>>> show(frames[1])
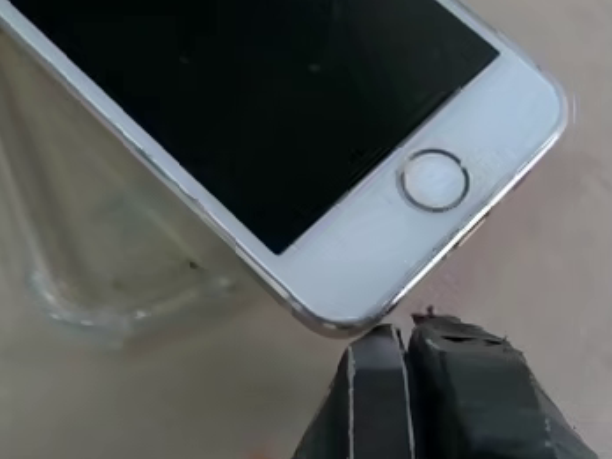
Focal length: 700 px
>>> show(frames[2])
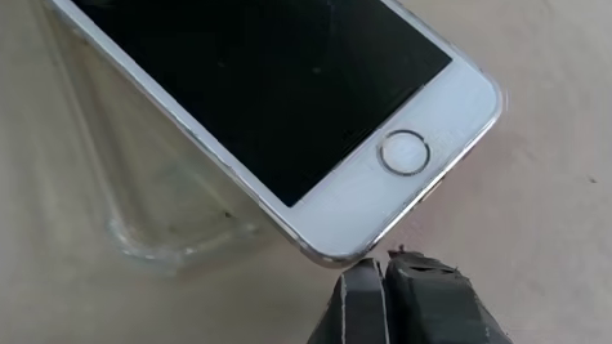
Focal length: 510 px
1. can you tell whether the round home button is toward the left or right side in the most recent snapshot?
right
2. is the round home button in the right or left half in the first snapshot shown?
right
